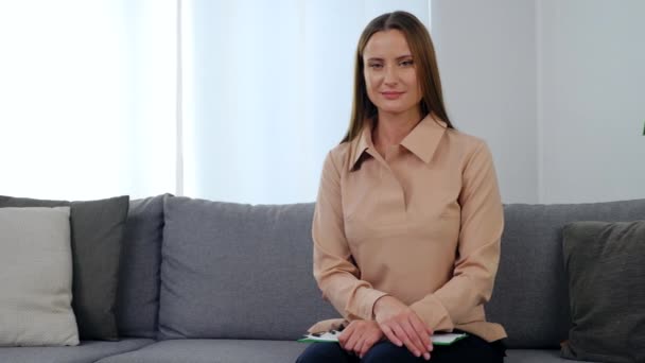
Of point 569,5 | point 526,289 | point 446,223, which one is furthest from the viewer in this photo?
point 569,5

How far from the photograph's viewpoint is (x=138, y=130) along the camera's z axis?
3900mm

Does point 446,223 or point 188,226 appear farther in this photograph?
point 188,226

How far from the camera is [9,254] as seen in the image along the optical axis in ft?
8.25

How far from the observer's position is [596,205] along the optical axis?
2.32 meters

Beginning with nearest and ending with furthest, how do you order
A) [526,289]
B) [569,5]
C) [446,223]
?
[446,223], [526,289], [569,5]

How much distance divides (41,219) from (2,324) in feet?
1.12

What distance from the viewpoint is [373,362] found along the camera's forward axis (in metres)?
1.62

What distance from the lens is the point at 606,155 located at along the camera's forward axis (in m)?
3.34

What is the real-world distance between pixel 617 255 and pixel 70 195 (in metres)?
2.61

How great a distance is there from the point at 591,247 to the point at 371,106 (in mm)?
664

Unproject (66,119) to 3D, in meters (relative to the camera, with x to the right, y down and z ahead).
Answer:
(-1.18, -0.29, 3.87)

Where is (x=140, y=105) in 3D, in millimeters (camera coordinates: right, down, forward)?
(-848, -353, 3904)

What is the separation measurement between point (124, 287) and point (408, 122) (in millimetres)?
1150

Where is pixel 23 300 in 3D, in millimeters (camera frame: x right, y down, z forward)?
(-881, 352, 2473)

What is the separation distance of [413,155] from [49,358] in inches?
44.1

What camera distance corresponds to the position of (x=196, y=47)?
3.88 meters

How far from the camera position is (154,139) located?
3.90 metres

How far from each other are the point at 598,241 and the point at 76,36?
2.69 m

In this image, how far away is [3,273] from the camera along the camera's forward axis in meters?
2.49

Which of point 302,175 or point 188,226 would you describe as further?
point 302,175

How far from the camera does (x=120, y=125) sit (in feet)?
12.8
